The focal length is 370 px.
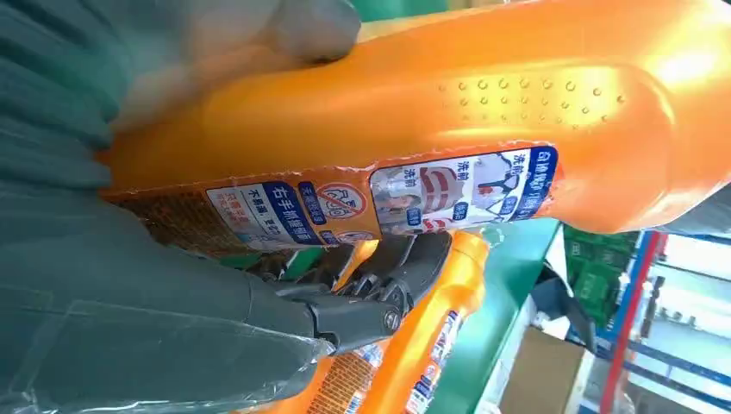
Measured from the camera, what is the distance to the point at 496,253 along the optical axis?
591mm

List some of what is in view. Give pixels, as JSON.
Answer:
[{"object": "held bottle", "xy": [483, 103]}]

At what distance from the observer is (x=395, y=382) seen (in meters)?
0.328

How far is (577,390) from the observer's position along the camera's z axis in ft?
2.650
